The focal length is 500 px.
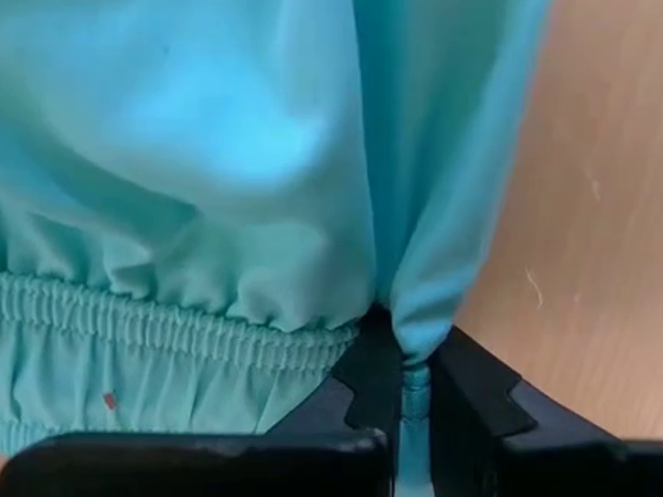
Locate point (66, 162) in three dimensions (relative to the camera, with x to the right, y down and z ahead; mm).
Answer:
(-58, -19, 110)

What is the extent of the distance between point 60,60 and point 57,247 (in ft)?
0.138

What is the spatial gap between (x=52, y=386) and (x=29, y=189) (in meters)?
0.049

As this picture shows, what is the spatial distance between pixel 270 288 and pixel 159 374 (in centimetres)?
3.7

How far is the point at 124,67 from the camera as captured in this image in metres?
0.101

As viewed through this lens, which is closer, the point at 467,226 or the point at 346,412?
the point at 346,412

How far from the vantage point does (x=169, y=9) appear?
98 mm

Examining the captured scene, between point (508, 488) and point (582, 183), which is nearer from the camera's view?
point (508, 488)

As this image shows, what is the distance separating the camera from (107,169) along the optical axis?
0.107 meters

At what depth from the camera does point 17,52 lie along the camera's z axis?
0.102 metres

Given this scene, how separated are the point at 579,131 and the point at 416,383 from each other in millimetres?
60

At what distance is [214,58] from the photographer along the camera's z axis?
99mm

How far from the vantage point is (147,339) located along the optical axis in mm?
118

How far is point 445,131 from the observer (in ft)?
0.322

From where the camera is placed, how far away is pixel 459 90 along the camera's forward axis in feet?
0.314

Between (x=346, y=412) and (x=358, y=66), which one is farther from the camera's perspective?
(x=358, y=66)

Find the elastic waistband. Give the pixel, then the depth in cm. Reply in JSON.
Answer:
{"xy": [84, 330], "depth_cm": 11.9}

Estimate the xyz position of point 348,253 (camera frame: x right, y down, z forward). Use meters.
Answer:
(0.004, 0.001, 0.105)
